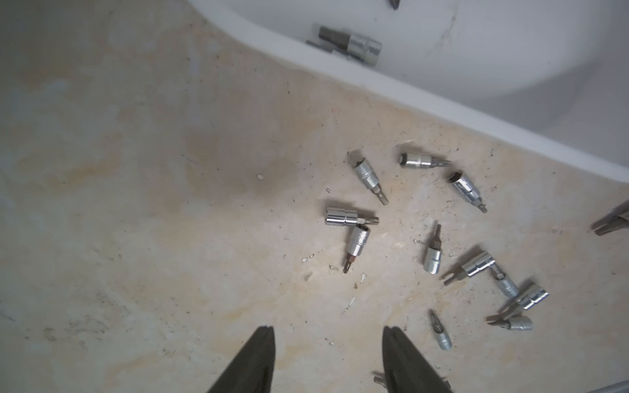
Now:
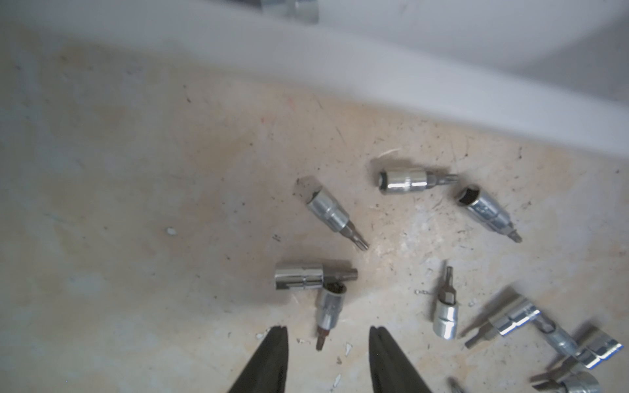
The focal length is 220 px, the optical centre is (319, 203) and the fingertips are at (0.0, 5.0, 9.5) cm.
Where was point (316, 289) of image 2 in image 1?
[349, 227]
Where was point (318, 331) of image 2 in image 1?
[347, 258]
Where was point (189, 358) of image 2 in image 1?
[253, 270]
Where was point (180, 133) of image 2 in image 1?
[279, 112]
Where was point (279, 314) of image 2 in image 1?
[321, 245]
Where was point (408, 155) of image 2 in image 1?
[420, 145]
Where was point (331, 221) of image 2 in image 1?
[366, 182]
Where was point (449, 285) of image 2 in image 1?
[438, 237]
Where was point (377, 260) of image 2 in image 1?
[391, 214]
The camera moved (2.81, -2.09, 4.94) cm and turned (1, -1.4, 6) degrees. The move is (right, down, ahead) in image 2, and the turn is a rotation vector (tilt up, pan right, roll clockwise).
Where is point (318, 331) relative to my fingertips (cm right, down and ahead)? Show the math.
Match in image 1: (347, 258)
Lens distortion: small
Corrected for the turn = (347, 258) rotated by (-1, 1.4, -6) degrees = (358, 259)
Disparity in y = 259 − 331 = -72 px
Pixels from centre = 259 − 203 = 56 px
Depth = (focal length × move down − pixels from centre × move ahead) ÷ disparity = (220 × (-2.09) − 56 × 4.94) ÷ (-72) = (-459.8 − 276.64) ÷ (-72) = -736.44 ÷ (-72) = 10.2 cm
Right of the camera ≈ 0.0 cm
Down from the camera ≈ 5.5 cm
Offset = (right, down, depth) − fingertips = (0.0, 5.5, 10.2) − (0.0, 5.0, 9.5) = (0.0, 0.5, 0.7) cm
If I closed now, would that point be between the fingertips? yes
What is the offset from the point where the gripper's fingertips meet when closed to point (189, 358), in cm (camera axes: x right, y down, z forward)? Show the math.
Match in image 1: (253, 270)
Lens distortion: small
Corrected for the turn = (253, 270) rotated by (-1, 1.4, -6) degrees = (266, 280)
Disparity in y = 280 − 358 = -78 px
Pixels from centre = 280 − 203 = 77 px
Depth = (focal length × move down − pixels from centre × move ahead) ÷ disparity = (220 × (-2.09) − 77 × 4.94) ÷ (-78) = (-459.8 − 380.38) ÷ (-78) = -840.18 ÷ (-78) = 10.8 cm
Right of the camera ≈ -6.4 cm
Down from the camera ≈ 7.1 cm
Offset = (right, down, depth) − fingertips = (-6.4, 7.1, 10.8) − (0.0, 5.0, 9.5) = (-6.4, 2.1, 1.3) cm
If I closed now, would that point be between the fingertips? no
